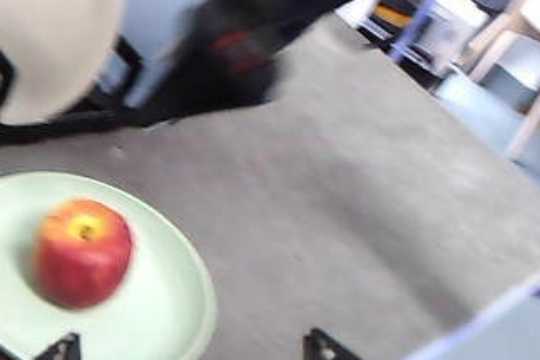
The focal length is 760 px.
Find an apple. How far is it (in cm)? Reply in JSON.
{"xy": [84, 248], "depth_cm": 50.9}
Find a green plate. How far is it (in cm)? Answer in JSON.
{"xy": [154, 327], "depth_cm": 56.7}
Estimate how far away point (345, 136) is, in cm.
92.5
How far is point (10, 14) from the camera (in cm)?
66.4
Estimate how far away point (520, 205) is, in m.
0.996
